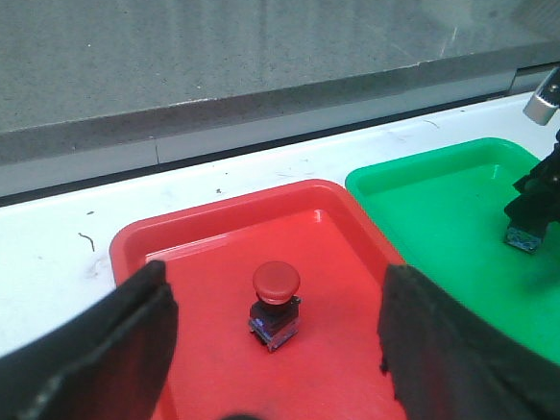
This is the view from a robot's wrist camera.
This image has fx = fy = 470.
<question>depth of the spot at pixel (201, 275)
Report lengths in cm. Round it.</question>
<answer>48 centimetres.</answer>
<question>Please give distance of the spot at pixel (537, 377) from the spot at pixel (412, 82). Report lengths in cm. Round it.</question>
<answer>64 centimetres.</answer>
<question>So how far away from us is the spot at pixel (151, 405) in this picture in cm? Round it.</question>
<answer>10 centimetres.</answer>
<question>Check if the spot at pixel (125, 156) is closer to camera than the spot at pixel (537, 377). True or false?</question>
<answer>False.</answer>
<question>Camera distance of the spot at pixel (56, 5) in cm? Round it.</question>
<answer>75 centimetres.</answer>
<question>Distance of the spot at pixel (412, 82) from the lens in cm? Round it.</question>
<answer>66 centimetres.</answer>
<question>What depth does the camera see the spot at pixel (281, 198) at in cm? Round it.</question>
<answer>53 centimetres.</answer>
